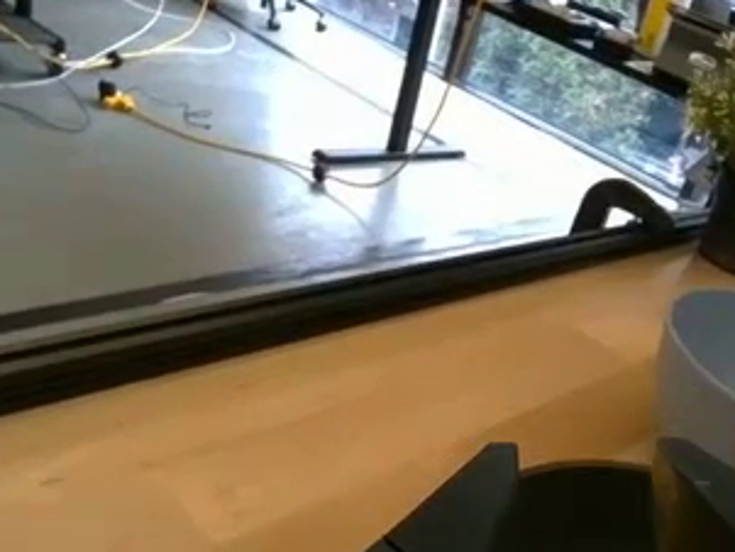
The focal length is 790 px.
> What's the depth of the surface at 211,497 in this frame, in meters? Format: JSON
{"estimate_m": 0.318}
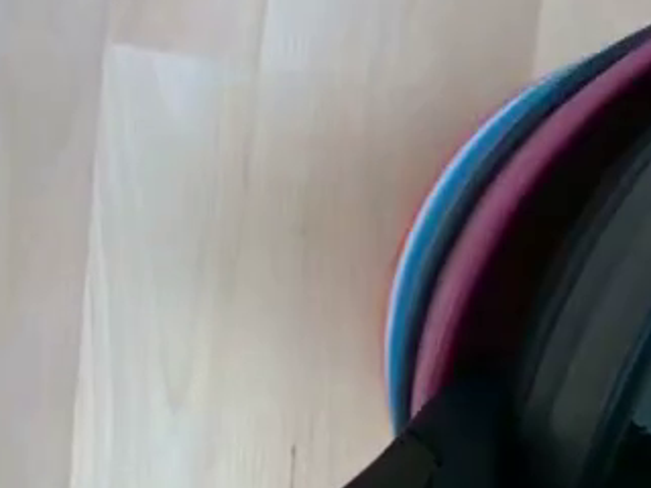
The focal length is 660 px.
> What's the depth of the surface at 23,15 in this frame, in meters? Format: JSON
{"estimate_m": 0.230}
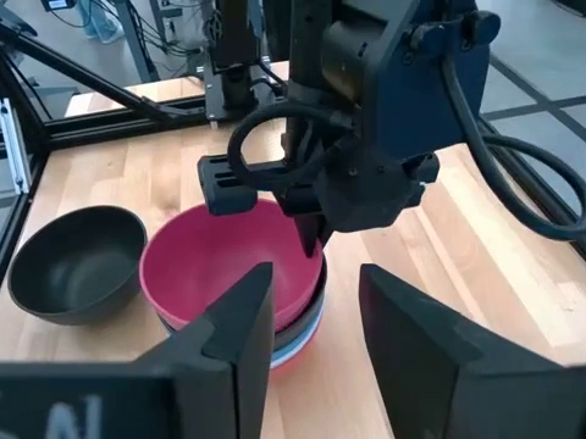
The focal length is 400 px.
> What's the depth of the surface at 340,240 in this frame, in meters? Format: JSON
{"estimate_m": 0.519}
